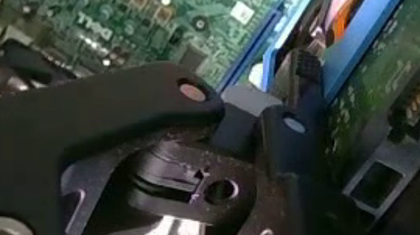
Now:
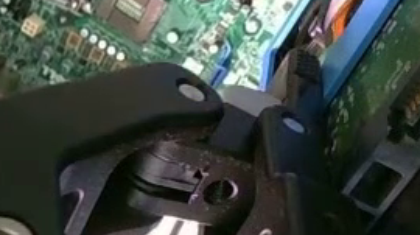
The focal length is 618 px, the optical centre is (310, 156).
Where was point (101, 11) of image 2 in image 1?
out of view
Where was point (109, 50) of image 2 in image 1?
out of view
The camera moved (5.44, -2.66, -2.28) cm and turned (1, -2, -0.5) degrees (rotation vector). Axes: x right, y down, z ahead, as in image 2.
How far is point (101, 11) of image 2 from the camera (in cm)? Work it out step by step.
In image 1: out of view, so can't triangulate
Estimated depth ~ 42.9 cm
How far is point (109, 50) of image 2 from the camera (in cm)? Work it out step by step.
In image 1: out of view, so can't triangulate
Estimated depth ~ 43.9 cm
